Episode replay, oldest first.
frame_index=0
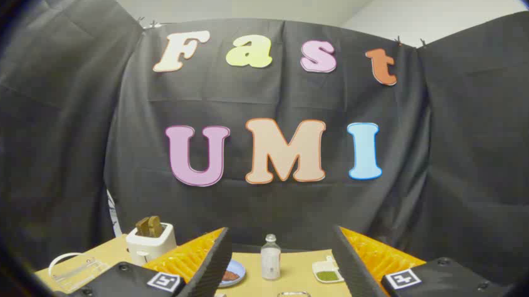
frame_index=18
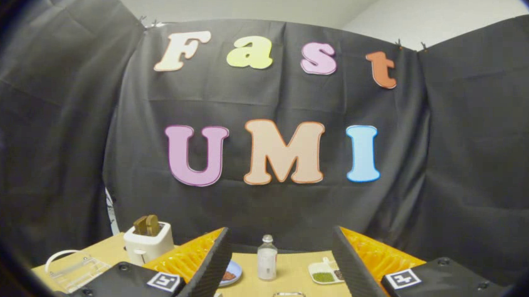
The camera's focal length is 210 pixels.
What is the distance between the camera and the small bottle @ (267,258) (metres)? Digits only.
0.526
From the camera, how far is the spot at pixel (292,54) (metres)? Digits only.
1.031
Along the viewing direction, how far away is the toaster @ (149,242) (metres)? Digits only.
0.461
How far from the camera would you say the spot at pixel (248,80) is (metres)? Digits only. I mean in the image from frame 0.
0.980
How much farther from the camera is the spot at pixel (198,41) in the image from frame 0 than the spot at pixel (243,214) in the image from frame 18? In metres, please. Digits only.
0.138
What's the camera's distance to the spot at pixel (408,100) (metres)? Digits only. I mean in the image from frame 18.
0.989
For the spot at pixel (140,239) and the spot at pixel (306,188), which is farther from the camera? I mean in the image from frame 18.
spot at pixel (306,188)
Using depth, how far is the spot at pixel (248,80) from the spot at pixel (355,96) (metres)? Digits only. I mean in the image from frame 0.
0.575
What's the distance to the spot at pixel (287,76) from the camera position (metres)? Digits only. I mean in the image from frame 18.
1.003
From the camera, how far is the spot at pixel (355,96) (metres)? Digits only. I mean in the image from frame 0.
0.991
